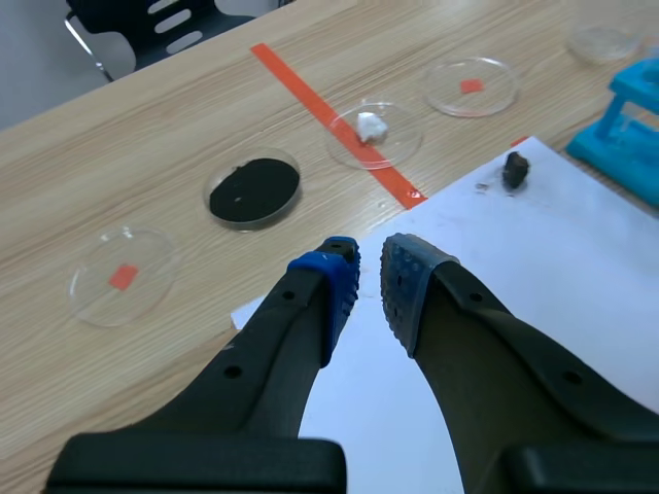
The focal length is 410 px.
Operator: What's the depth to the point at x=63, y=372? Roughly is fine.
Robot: The depth is 28 centimeters.
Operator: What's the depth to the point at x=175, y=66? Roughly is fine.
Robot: The depth is 48 centimeters.
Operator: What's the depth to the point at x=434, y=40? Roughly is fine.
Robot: The depth is 44 centimeters.
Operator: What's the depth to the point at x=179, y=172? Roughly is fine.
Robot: The depth is 38 centimeters.
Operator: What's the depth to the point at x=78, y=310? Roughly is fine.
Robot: The depth is 31 centimeters.
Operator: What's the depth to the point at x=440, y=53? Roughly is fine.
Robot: The depth is 43 centimeters.
